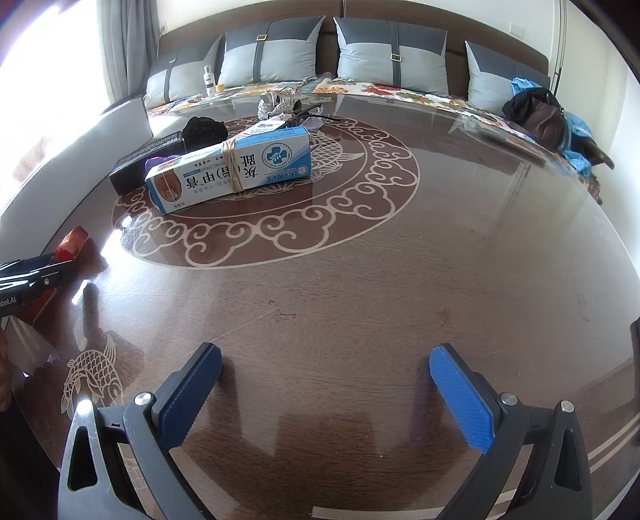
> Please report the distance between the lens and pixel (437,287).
It's 14 cm away.
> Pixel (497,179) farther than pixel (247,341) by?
Around 11 cm, I think.
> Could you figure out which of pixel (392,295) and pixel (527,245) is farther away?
That's pixel (527,245).
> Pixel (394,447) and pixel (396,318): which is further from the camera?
It's pixel (396,318).
